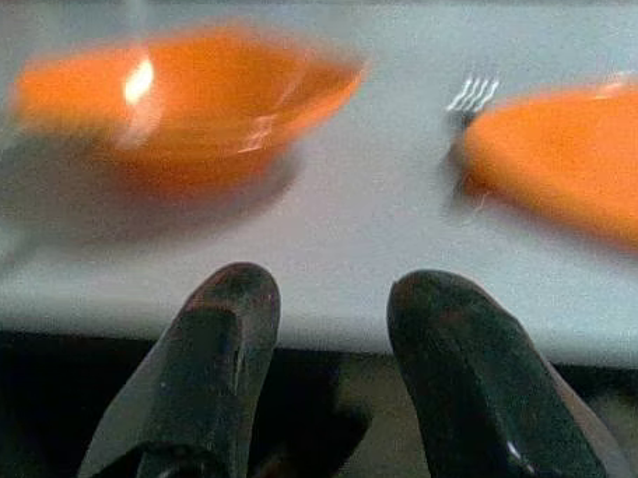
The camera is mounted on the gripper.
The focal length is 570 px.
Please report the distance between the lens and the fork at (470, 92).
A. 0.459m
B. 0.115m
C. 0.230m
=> A. 0.459m
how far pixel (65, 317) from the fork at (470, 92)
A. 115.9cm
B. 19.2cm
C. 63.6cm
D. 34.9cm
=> D. 34.9cm
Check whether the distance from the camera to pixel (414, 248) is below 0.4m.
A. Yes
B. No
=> A. Yes
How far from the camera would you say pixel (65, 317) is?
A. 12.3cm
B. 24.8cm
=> B. 24.8cm
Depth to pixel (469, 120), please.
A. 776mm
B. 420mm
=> B. 420mm
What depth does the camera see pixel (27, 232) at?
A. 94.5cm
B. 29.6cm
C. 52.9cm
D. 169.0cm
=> B. 29.6cm
